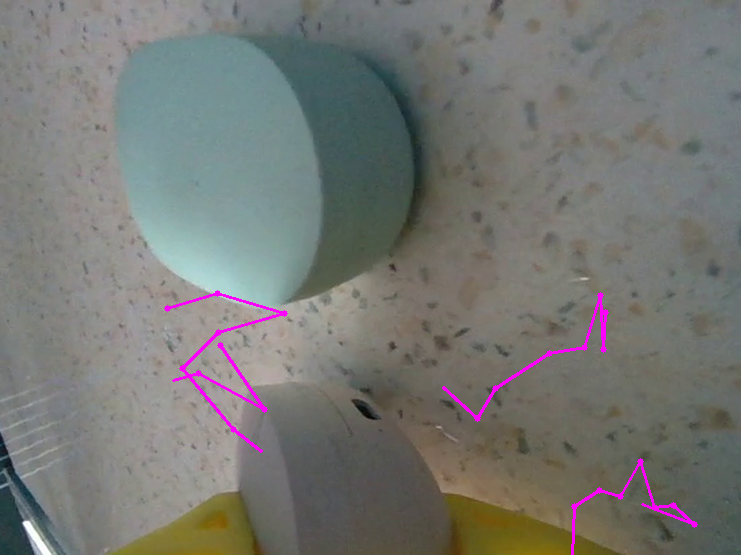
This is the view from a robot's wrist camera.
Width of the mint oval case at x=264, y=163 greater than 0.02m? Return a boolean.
True
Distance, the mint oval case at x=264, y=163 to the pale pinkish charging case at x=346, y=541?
0.050m
